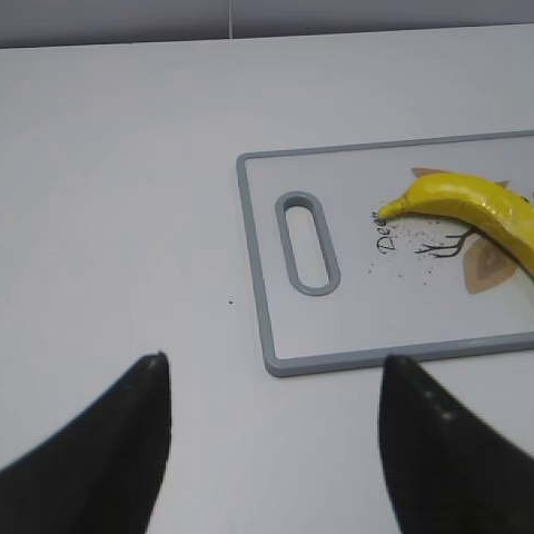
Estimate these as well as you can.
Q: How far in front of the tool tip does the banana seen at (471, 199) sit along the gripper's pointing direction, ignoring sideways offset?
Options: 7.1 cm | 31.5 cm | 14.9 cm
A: 31.5 cm
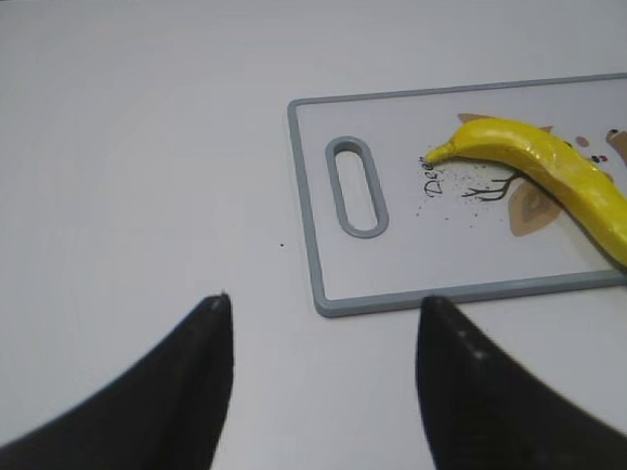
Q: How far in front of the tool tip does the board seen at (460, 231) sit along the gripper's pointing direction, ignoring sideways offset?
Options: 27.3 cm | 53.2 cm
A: 27.3 cm
